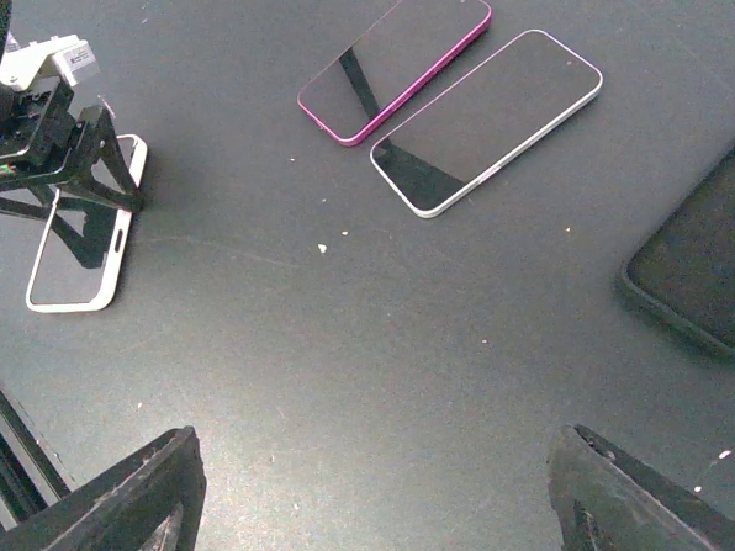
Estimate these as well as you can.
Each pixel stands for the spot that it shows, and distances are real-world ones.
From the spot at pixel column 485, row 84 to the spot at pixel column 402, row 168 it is 81 mm.
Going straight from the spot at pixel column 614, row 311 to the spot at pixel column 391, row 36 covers 254 mm.
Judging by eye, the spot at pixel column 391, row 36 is 366 mm from the camera.
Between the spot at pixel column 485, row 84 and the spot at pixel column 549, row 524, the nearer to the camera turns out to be the spot at pixel column 549, row 524.
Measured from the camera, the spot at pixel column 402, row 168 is 323 mm away.
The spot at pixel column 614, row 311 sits 261 mm from the camera.
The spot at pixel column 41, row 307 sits 361 mm from the camera.
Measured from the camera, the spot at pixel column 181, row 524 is 84 mm away.
